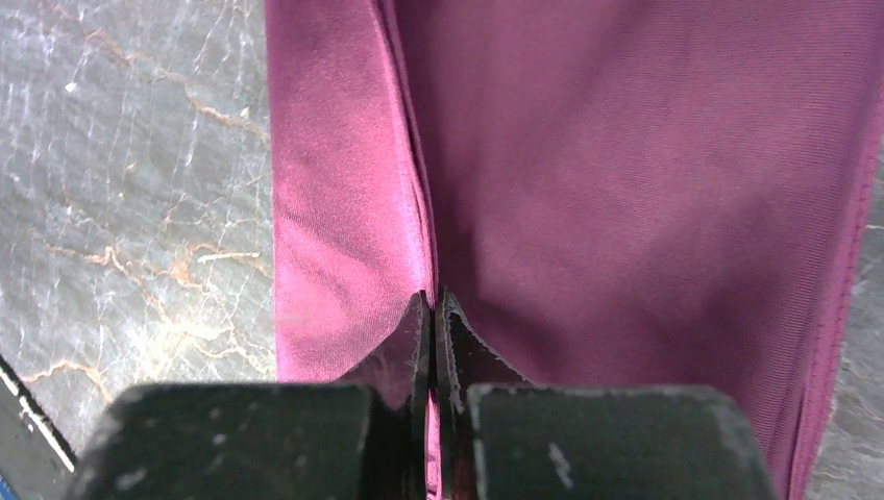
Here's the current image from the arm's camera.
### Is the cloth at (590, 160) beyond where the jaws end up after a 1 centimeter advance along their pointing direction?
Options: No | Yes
Yes

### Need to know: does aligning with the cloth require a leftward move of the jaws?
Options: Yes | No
No

